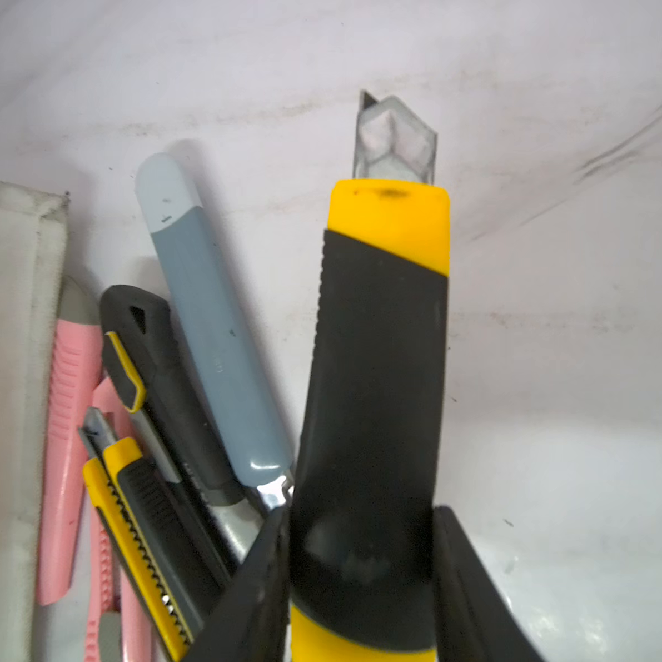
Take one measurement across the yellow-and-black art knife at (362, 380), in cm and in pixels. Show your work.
Real size ~ 3.2 cm
Opposite edges: (310, 379), (443, 384)
Apparent size = sqrt((443 - 310)**2 + (384 - 379)**2) = 133 px
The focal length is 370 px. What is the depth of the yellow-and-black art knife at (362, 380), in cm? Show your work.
Distance = focal length * real size / apparent size = 370 * 3.2 / 133 = 8.9 cm
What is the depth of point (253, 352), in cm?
16.6
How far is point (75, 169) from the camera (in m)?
0.198
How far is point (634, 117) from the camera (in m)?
0.134
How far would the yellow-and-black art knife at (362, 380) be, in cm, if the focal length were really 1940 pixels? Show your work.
Distance = focal length * real size / apparent size = 1940 * 3.2 / 133 = 46.7 cm
